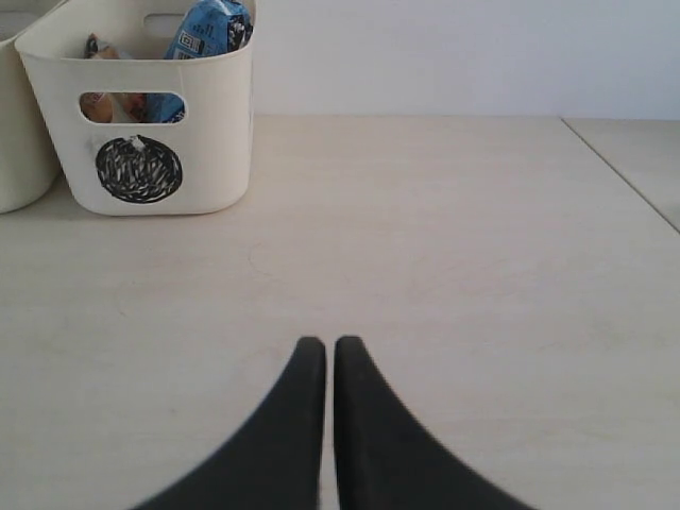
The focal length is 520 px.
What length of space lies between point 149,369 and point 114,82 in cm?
20.7

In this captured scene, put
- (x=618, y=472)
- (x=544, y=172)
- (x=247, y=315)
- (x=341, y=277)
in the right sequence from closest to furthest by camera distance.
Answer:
(x=618, y=472), (x=247, y=315), (x=341, y=277), (x=544, y=172)

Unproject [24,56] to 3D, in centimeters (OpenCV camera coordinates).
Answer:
(-22.6, -12.7, 38.1)

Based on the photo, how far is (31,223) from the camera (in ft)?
1.508

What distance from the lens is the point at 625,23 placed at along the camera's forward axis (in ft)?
2.038

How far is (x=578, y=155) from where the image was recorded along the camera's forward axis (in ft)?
1.987

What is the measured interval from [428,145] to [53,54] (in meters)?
0.390

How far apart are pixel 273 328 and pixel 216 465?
0.304m

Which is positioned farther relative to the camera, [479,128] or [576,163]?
[479,128]

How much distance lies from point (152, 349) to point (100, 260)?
0.113 metres

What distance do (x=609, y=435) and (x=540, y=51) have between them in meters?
0.476

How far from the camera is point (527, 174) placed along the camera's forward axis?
0.566 m

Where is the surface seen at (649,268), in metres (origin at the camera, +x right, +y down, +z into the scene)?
(0.259, 0.029, 0.440)

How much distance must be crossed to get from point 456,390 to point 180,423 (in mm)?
168

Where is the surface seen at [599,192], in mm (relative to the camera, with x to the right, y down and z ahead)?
(268, -41, 540)

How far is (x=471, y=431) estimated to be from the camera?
1.010ft

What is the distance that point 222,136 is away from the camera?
17.15 inches

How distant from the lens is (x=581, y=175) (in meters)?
0.568

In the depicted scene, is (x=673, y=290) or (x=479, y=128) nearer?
(x=673, y=290)

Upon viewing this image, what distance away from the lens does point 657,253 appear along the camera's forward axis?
45.8 centimetres

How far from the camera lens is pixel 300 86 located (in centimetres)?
64.5

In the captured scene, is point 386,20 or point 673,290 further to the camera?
point 386,20

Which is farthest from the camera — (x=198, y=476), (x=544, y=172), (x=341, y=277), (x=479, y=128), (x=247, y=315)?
(x=479, y=128)
